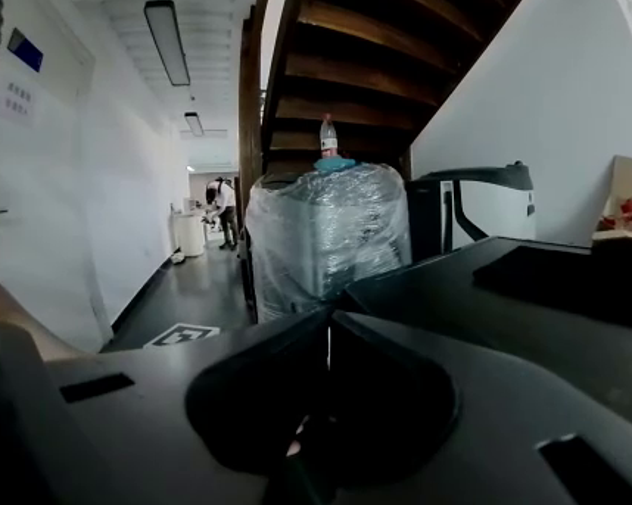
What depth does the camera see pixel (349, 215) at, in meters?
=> Around 0.636 meters
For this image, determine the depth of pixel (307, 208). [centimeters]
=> Around 62.7 centimeters
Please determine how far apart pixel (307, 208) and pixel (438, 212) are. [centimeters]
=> Around 75.0 centimeters
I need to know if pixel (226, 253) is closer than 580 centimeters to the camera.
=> Yes
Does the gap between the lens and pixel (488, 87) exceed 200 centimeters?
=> No
